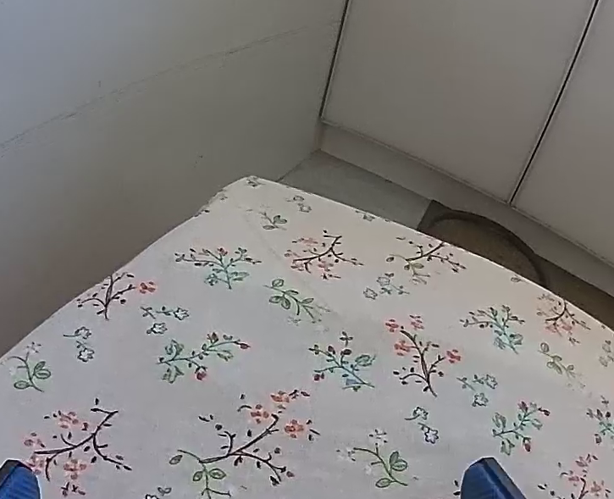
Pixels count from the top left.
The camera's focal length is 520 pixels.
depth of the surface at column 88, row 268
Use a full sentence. The distance from the camera to the surface at column 88, row 268 comes out to 54.0 cm.
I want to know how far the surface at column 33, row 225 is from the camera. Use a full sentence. Measured from the camera, the surface at column 33, row 225 is 43.0 cm away.
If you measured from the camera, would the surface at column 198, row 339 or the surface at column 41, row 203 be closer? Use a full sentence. Of the surface at column 41, row 203 and the surface at column 198, row 339, the one nearer the lens is the surface at column 198, row 339.
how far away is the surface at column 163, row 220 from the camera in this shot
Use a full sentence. The range from the camera to the surface at column 163, row 220 is 65.0 cm.
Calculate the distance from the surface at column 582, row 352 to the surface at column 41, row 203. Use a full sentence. The distance of the surface at column 582, row 352 from the surface at column 41, row 203 is about 47.4 cm.
